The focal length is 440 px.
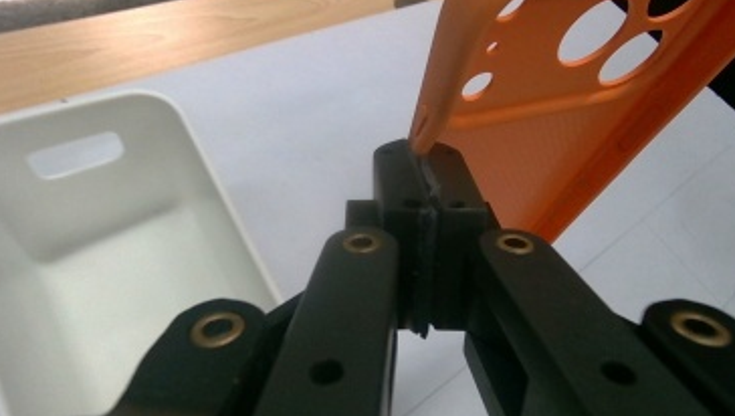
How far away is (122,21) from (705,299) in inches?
21.25

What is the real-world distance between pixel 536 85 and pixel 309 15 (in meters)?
0.376

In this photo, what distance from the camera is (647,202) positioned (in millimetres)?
382

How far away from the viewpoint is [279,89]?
1.163 ft

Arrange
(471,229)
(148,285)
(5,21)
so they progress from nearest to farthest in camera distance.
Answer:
1. (471,229)
2. (148,285)
3. (5,21)

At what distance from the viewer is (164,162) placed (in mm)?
249

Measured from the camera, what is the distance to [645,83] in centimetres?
12.7

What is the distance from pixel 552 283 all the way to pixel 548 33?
6.3 centimetres

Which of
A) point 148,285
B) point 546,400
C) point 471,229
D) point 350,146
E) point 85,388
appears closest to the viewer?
point 546,400

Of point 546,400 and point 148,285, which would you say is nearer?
point 546,400

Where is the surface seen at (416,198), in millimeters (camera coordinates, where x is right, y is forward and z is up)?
(10, 92, 2)

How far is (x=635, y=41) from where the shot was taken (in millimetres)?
509

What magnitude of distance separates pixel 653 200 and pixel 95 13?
4.446 ft

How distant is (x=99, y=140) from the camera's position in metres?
0.298

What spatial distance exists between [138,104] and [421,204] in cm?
17.8

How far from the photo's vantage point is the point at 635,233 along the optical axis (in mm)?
361

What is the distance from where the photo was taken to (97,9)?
1186 mm

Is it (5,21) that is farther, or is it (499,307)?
(5,21)

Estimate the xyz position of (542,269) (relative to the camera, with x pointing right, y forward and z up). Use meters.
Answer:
(0.029, 0.071, -0.010)

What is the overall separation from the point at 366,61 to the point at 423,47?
6.5 cm

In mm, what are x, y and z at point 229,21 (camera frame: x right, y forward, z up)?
(-126, 409, 171)

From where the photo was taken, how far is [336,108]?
35.8cm

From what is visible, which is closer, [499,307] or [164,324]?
[499,307]
